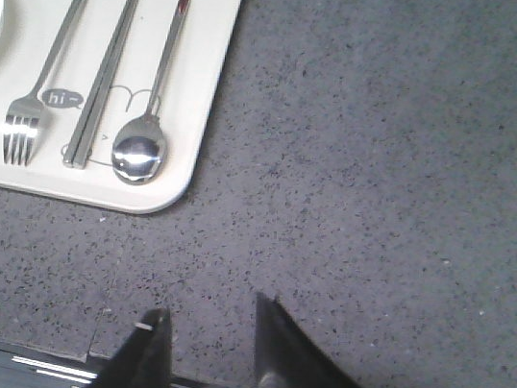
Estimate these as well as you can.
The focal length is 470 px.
Input: If the column index for the slim metal utensil handle at (39, 82) were accidentally copied from the spoon at (139, 144), would it be too small or too large, with columns numbered left to right? Format: JSON
Output: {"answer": "too large"}
Input: From the camera's view, is it untrue that the spoon at (139, 144) is not to the right of the slim metal utensil handle at (39, 82)? Format: JSON
Output: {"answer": "yes"}
Input: Pushed sideways the short way to the frame's border, which border does the fork at (24, 110) hit, right or left? Format: JSON
Output: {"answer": "left"}
